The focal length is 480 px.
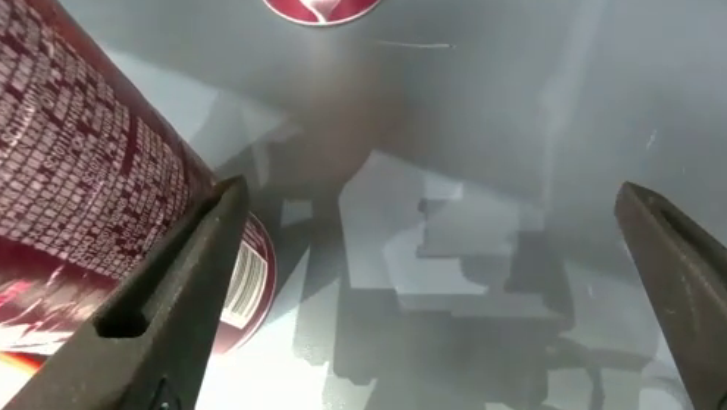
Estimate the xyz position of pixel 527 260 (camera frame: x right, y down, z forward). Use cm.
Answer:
(6.5, 2.2, 18.5)

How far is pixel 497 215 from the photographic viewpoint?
19.3 cm

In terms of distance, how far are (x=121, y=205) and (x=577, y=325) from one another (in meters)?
0.156

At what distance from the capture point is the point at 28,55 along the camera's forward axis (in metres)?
0.075

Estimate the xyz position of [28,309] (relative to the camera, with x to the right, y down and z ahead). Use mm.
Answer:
(-61, 19, 91)

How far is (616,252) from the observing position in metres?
0.184

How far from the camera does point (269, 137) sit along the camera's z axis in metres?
0.215

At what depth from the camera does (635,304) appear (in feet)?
0.577

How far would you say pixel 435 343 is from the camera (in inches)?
6.92

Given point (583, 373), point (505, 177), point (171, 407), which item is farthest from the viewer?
point (505, 177)

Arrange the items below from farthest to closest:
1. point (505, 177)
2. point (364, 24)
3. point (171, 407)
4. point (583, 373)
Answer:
point (364, 24) > point (505, 177) > point (583, 373) > point (171, 407)

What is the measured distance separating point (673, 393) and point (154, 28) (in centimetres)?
27.7

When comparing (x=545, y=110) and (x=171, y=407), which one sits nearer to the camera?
(x=171, y=407)

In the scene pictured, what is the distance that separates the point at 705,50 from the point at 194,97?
0.244 metres

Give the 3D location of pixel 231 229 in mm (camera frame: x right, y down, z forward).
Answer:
(-29, 6, 110)

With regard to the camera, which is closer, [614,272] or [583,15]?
[614,272]

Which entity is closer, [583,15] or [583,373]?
[583,373]

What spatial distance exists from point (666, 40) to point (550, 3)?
0.059 m

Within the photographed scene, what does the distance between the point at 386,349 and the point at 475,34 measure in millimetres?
152

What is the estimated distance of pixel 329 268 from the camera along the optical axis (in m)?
0.190

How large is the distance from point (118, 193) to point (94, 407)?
0.143 ft

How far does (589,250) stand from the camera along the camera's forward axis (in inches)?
7.29

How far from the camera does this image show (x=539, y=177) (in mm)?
199
